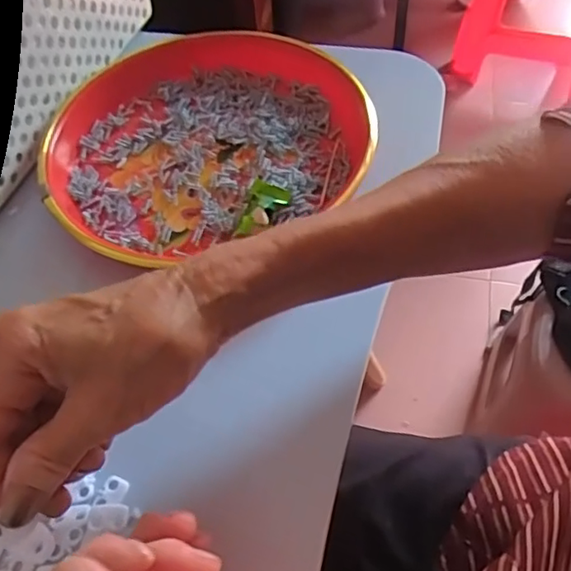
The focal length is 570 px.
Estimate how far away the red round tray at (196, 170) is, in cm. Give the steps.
Endpoints: (44, 205), (365, 87)
Physical size ≈ 24.0 cm
Size in the image = √((365 − 44)² + (205 − 87)²) = 342 px
Distance from the camera = focal length × physical size ÷ size in the image = 570 × 24.0 ÷ 342 = 40.0 cm
